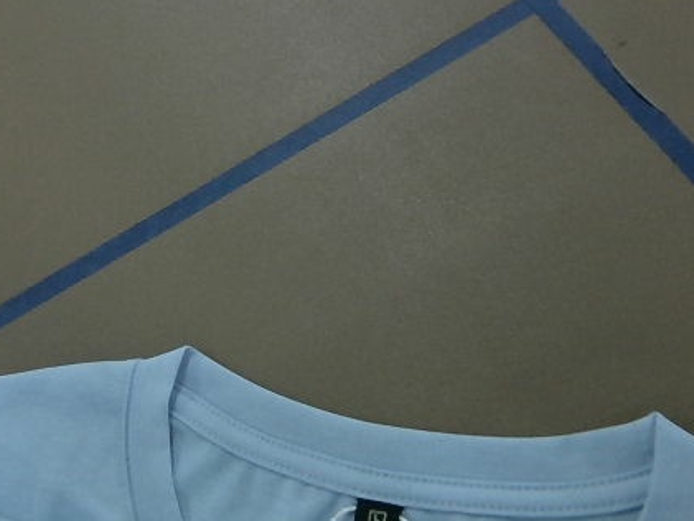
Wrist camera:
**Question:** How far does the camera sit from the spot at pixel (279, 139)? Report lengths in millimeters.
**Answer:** 315 millimeters.

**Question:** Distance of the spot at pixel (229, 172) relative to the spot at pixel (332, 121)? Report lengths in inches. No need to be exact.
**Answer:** 2 inches.

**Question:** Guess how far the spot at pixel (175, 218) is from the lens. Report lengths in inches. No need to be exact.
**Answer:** 12 inches.

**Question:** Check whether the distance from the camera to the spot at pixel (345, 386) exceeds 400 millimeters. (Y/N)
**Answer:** N.

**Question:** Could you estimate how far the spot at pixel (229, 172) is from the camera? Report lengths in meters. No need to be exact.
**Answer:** 0.31 meters.

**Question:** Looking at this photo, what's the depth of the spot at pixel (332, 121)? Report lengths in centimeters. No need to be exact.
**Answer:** 31 centimeters.

